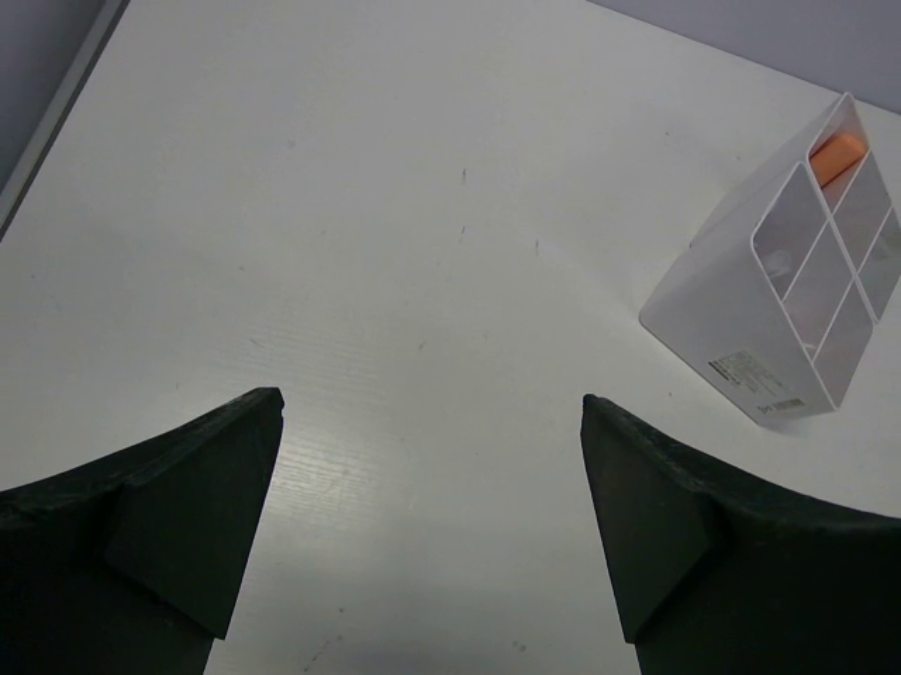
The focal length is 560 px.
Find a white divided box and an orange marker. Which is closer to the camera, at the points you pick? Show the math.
White divided box: at (775, 298), depth ≈ 35.2 cm
Orange marker: at (842, 148), depth ≈ 42.7 cm
Comparison: 35.2 < 42.7
Closer to the camera: white divided box
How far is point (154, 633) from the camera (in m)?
0.088
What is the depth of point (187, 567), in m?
0.099
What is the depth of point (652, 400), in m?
0.439
